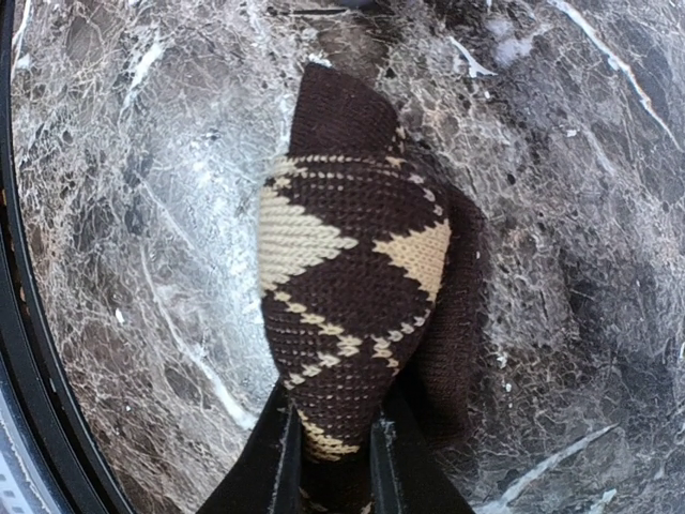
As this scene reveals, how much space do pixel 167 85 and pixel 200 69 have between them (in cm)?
1.3

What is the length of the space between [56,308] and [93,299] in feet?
0.078

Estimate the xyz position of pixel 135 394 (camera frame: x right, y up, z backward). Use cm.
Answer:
(-6.9, -4.8, -11.0)

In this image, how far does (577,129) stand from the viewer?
0.292ft

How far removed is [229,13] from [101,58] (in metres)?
0.058

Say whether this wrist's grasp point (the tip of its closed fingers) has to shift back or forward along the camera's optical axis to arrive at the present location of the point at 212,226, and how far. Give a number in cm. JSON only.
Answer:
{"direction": "forward", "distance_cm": 2.4}

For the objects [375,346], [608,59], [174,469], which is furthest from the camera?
[174,469]

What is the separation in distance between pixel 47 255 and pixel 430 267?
0.140 m

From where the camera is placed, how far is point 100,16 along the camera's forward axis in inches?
4.46

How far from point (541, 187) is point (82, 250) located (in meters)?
0.152

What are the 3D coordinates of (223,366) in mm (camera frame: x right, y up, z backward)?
(-33, -33, -105)

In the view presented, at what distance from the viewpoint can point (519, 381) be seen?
0.303 feet

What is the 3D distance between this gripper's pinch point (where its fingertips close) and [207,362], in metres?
0.047

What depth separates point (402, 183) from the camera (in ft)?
0.212

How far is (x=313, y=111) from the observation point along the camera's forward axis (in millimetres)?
68

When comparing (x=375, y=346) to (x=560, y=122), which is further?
(x=560, y=122)

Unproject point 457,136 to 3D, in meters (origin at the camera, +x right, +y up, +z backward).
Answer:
(0.035, 0.034, -0.095)

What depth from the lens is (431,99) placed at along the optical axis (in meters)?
0.095

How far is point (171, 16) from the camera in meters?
0.108

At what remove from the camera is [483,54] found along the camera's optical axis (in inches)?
3.66

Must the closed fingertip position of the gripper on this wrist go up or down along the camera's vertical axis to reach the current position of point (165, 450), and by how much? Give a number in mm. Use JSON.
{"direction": "down", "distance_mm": 38}

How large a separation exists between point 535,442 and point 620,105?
0.111 metres

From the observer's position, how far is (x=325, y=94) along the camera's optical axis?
0.223 feet

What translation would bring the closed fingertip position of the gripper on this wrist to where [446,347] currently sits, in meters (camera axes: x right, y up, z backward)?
(0.026, 0.009, -0.001)

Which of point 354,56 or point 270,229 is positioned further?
point 354,56

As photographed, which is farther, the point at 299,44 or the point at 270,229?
the point at 299,44

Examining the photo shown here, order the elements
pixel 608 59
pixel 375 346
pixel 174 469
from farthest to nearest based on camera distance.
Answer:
pixel 174 469 > pixel 608 59 > pixel 375 346
